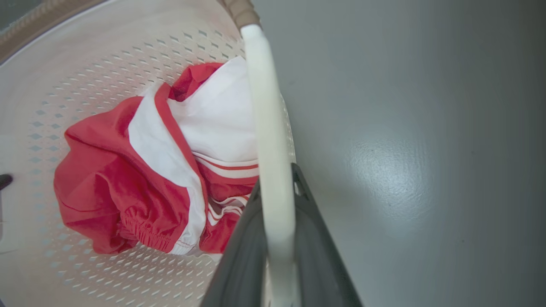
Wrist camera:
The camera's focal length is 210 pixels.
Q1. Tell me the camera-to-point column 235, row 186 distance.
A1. 19 cm.

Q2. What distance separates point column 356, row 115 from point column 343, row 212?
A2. 11 cm.

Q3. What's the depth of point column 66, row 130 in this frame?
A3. 22 cm.

